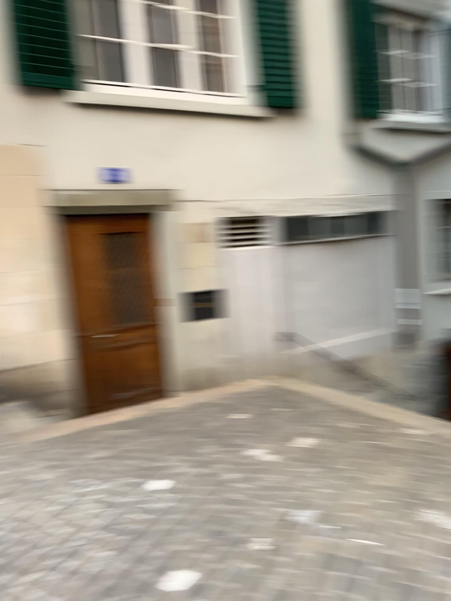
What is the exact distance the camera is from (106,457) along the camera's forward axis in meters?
3.16

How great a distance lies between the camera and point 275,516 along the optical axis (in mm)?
2348

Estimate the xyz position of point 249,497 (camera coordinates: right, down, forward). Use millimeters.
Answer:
(124, 1030, 2537)

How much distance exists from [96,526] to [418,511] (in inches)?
59.3

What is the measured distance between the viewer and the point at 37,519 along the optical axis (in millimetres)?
2467

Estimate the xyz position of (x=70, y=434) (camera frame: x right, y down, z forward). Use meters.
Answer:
(-1.12, 1.02, 3.66)

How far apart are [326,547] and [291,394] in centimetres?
238

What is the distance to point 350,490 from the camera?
8.34ft

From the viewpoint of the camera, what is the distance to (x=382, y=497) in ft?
8.07

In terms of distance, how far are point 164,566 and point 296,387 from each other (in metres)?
2.83

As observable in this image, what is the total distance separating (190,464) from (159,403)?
143 centimetres

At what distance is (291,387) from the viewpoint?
4742mm

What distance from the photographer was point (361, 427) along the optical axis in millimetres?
3471

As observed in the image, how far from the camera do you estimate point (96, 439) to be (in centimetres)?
352

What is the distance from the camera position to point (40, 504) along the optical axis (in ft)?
8.53

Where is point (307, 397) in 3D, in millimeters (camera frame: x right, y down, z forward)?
(719, 890, 4340)
